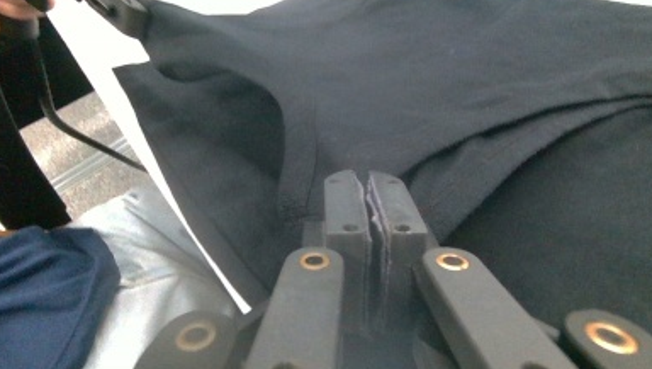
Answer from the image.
| further back: the shirt at (494,77) or point (573,189) | the shirt at (494,77) |
| further back: point (428,96) or point (78,164) | point (78,164) |
| further back: point (95,340) or point (131,53) | point (131,53) |
| further back: point (34,147) or point (11,330) | point (34,147) |
| distance the shirt at (494,77) to point (78,164) | 58.7 in |
| 3D distance between point (573,189) and point (131,53) | 14.0 in |
